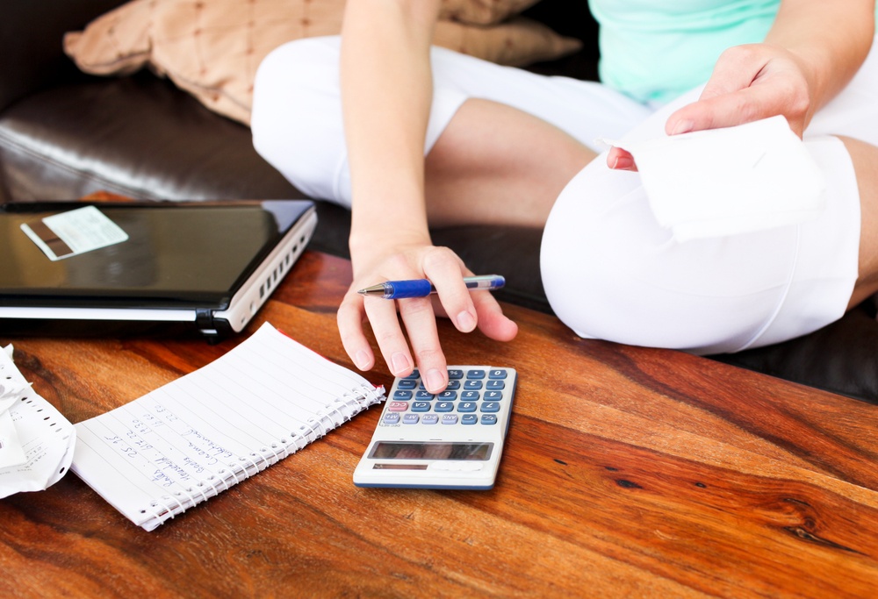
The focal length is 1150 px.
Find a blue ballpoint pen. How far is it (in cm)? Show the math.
Location: (428, 287)
Edge pixels: (357, 292), (505, 280)
Size in the image = sqrt((505 - 357)^2 + (292 - 280)^2) = 148 px
Actual size ≈ 11.6 cm
Depth = focal length * actual size / size in the image = 1150 * 11.6 / 148 = 90.1 cm
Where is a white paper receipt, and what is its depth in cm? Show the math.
Location: (730, 180)
Edge pixels: (603, 141), (823, 180)
Size in the image = sqrt((823 - 603)^2 + (180 - 141)^2) = 223 px
Actual size ≈ 14.8 cm
Depth = focal length * actual size / size in the image = 1150 * 14.8 / 223 = 76.3 cm
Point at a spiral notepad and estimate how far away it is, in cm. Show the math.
Location: (216, 426)
Edge pixels: (87, 481), (350, 371)
Size in the image = sqrt((350 - 87)^2 + (481 - 371)^2) = 285 px
Actual size ≈ 21.4 cm
Depth = focal length * actual size / size in the image = 1150 * 21.4 / 285 = 86.4 cm
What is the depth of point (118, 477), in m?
0.804
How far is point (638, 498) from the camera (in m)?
0.777
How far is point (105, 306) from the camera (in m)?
0.985
